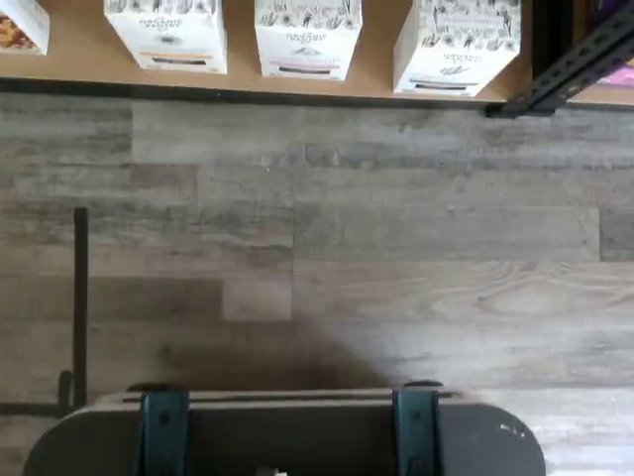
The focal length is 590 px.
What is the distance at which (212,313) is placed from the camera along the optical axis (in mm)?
910

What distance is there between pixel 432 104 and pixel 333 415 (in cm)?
54.3

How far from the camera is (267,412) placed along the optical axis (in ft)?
1.86

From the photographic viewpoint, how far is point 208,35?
725 mm

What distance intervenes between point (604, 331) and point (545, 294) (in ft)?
0.37

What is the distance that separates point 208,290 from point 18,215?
30.3cm

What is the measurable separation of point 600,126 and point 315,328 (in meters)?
0.56

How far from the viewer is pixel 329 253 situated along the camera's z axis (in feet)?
3.03

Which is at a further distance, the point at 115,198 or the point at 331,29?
the point at 115,198

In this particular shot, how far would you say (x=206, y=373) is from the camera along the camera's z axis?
0.91 metres

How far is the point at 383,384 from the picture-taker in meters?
0.92

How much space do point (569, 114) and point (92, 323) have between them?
80.7 centimetres

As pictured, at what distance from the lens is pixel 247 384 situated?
909mm

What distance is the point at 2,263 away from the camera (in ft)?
2.94

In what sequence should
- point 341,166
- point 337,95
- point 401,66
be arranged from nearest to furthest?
point 401,66 → point 337,95 → point 341,166

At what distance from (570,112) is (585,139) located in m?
0.05

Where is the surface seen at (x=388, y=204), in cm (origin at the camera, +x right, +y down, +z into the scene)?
(9.9, -6.9, 93.5)

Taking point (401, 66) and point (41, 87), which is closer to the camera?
point (401, 66)

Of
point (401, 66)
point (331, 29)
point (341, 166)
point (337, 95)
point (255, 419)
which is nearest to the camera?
point (255, 419)

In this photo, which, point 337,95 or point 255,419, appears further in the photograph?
point 337,95

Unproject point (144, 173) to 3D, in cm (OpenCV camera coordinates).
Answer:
(-27.7, -11.5, 91.3)

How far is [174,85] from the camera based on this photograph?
0.85m

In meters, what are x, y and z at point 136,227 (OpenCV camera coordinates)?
(-0.288, -0.032, 0.909)
